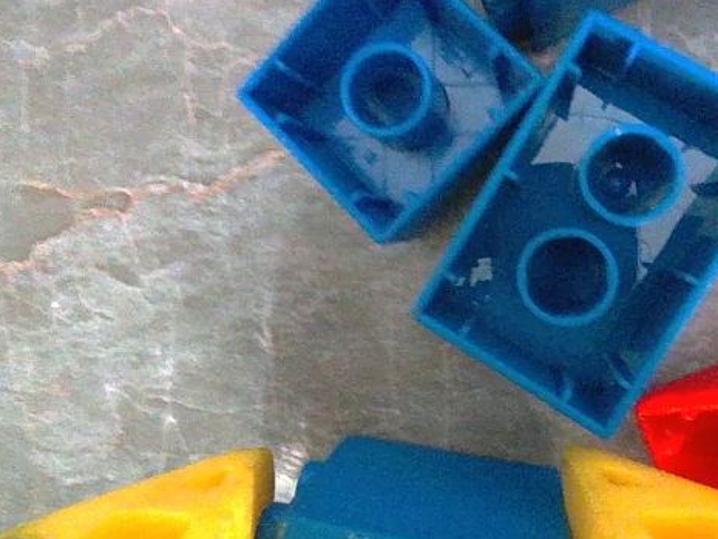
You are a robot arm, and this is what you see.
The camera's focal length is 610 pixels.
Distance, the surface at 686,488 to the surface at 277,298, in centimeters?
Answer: around 7 centimeters
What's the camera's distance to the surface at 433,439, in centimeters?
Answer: around 11 centimeters
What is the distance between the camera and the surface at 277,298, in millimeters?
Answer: around 115 millimeters
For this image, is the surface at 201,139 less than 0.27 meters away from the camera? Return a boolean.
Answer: true
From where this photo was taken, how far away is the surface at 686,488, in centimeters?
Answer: around 7 centimeters
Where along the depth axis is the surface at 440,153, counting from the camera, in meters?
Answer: around 0.10 meters
